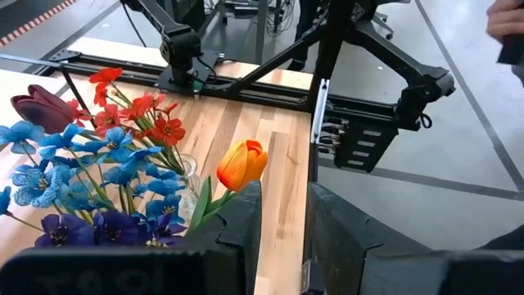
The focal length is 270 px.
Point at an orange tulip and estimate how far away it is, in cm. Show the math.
Location: (244, 164)
Edges: (223, 184), (261, 145)
Apparent span = √((261 - 223)² + (184 - 145)²) = 54 px
Physical span ≈ 4.2 cm
Distance = focal length · physical span / apparent span = 270 · 4.2 / 54 = 21.0 cm
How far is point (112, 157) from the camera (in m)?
0.220
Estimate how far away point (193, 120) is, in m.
0.665
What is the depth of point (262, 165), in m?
0.202
